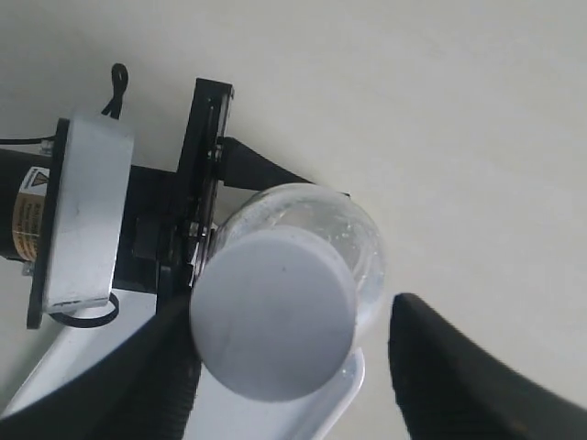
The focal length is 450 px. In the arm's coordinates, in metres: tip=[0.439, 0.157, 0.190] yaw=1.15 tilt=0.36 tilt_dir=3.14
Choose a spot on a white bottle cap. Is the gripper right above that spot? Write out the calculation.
White bottle cap: pixel (276, 316)
Spot straight below the gripper: (298, 328)
Error right in the picture ≈ -0.003 m
Error up in the picture ≈ 0.009 m
Picture right, in the arm's axes = (cos(yaw), sin(yaw)) = (cos(1.15), sin(1.15)) = (0.408, 0.913)
Picture up, in the arm's axes = (-sin(yaw), cos(yaw)) = (-0.913, 0.408)
Move = error right × picture right + error up × picture up = -0.003 × (0.408, 0.913) + 0.009 × (-0.913, 0.408) = (-0.009, 0.001) m
New position = tip + move = (0.439, 0.157) + (-0.009, 0.001) = (0.430, 0.158) m
Length of the move = √((-0.009)² + 0.001²) = 0.009 m
Lined up (within 0.02 m)? 0.009 < 0.02, so yes
